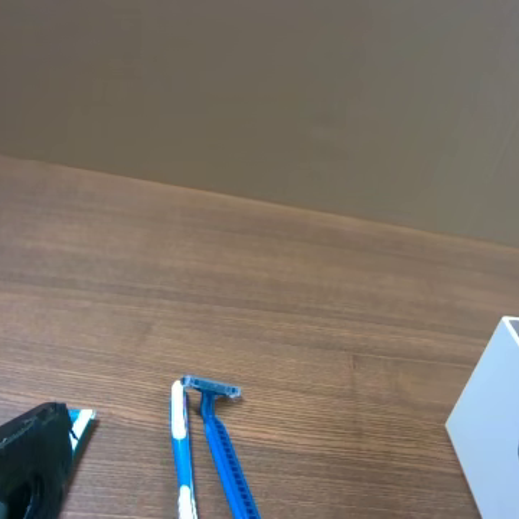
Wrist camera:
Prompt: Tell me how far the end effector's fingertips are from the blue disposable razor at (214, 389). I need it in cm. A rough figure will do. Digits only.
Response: 22

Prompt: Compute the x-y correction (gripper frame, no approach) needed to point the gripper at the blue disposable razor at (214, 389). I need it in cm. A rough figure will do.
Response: 6 to the left and 14 down

